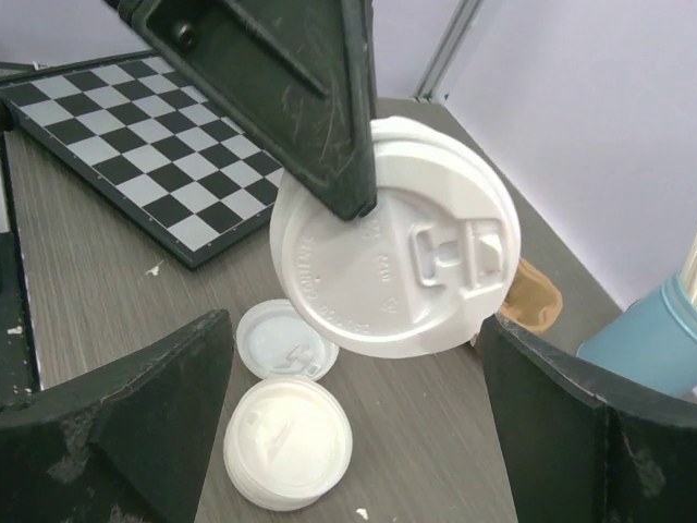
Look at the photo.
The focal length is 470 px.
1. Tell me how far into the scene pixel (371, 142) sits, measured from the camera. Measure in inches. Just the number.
5.3
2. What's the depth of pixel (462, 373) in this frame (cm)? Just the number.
49.1
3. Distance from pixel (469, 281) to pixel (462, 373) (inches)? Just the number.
14.0
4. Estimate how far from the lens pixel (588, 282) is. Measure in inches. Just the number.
27.3
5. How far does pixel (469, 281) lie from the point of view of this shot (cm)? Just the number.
16.3
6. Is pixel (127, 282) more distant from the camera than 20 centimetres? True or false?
true
